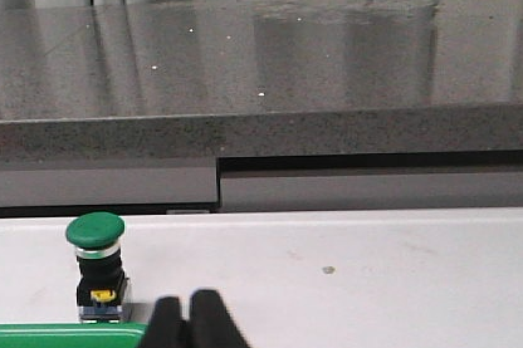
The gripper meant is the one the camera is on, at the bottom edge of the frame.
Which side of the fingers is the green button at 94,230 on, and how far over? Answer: 2.4 in left
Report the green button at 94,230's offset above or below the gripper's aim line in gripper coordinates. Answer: 4.1 in down
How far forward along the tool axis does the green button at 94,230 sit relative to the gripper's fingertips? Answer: about 10.2 in
